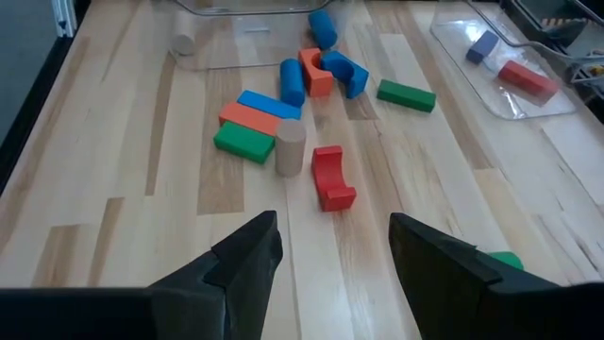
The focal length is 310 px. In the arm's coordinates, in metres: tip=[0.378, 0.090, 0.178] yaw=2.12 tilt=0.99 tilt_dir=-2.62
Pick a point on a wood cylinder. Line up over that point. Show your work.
Wood cylinder: pixel (290, 138)
Spot straight below the gripper: (308, 322)
Gap right in the image ≈ -0.020 m
Gap up in the image ≈ 0.145 m
Image right, in the arm's axes = (cos(yaw), sin(yaw)) = (cos(2.12), sin(2.12)) = (-0.522, 0.853)
Image up, in the arm's axes = (-sin(yaw), cos(yaw)) = (-0.853, -0.522)
Move = gap right · image right + gap up · image up = -0.020 · (-0.522, 0.853) + 0.145 · (-0.853, -0.522) = (-0.113, -0.093) m
Goal = tip + move = (0.378, 0.090) + (-0.113, -0.093) = (0.265, -0.003) m
Length of the move = √((-0.113)² + (-0.093)²) = 0.146 m
Lined up to begin with (within 0.02 m)? 0.146 ≥ 0.02, so no
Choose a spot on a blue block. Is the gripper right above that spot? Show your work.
Blue block: pixel (252, 99)
Spot straight below the gripper: (308, 322)
Gap right in the image ≈ -0.070 m
Gap up in the image ≈ 0.241 m
Image right, in the arm's axes = (cos(yaw), sin(yaw)) = (cos(2.12), sin(2.12)) = (-0.522, 0.853)
Image up, in the arm's axes = (-sin(yaw), cos(yaw)) = (-0.853, -0.522)
Move = gap right · image right + gap up · image up = -0.070 · (-0.522, 0.853) + 0.241 · (-0.853, -0.522) = (-0.169, -0.186) m
Goal = tip + move = (0.378, 0.090) + (-0.169, -0.186) = (0.209, -0.096) m
Length of the move = √((-0.169)² + (-0.186)²) = 0.251 m
Lined up (within 0.02 m)? 0.251 ≥ 0.02, so no
